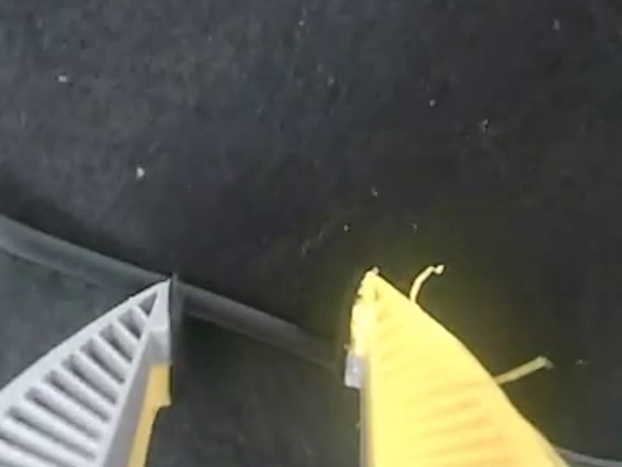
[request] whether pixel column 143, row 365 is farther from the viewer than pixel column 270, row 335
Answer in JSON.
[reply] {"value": false}
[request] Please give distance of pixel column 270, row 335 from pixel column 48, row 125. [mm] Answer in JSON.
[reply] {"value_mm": 49}
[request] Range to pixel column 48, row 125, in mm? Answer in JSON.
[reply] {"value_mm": 112}
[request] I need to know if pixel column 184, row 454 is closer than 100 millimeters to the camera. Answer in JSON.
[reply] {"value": false}
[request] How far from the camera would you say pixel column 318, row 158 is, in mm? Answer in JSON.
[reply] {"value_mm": 120}
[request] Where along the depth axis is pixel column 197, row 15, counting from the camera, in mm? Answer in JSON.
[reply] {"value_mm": 112}
